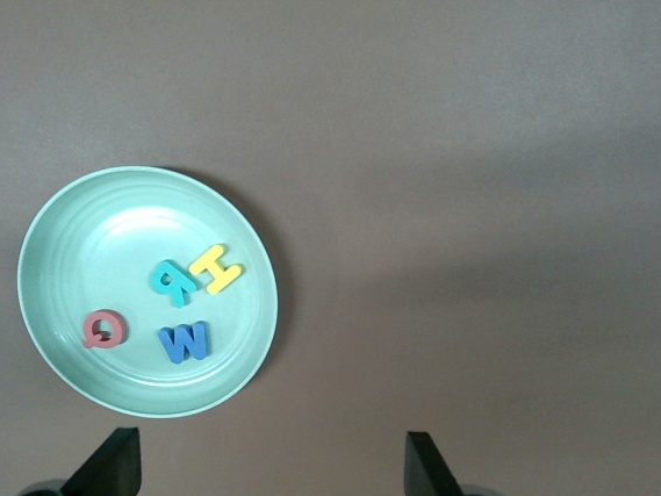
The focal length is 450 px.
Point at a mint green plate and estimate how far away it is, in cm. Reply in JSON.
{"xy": [95, 244], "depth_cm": 35.2}
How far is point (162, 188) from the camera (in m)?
0.33
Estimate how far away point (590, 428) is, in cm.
39.2
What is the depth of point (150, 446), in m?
0.40
